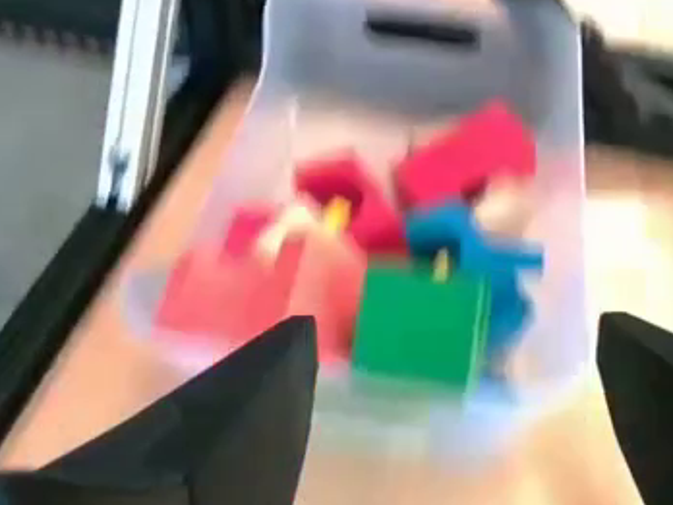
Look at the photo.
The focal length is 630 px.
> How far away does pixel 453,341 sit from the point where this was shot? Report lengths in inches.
6.5
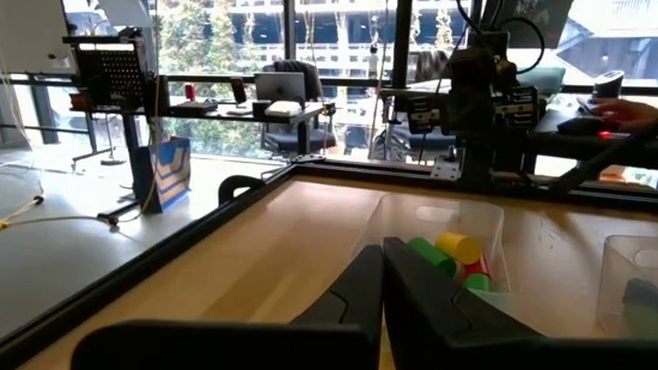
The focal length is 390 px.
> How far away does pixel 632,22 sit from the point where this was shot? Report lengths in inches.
86.3
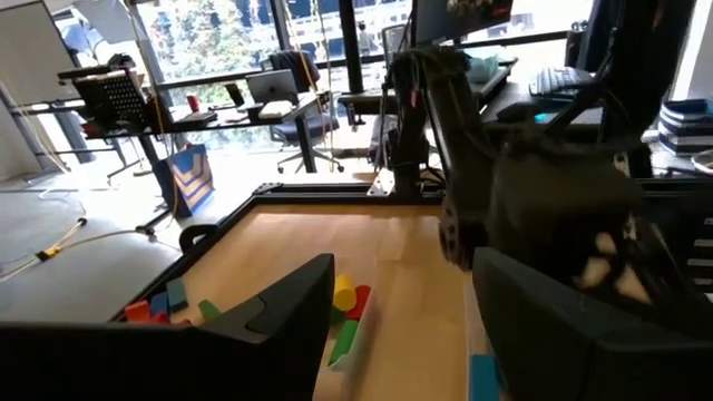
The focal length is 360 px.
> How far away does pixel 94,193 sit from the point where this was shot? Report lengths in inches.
146.7
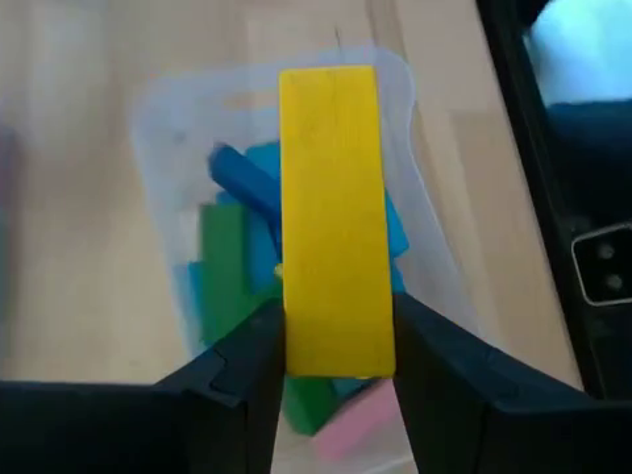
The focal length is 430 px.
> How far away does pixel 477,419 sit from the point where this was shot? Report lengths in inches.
2.5
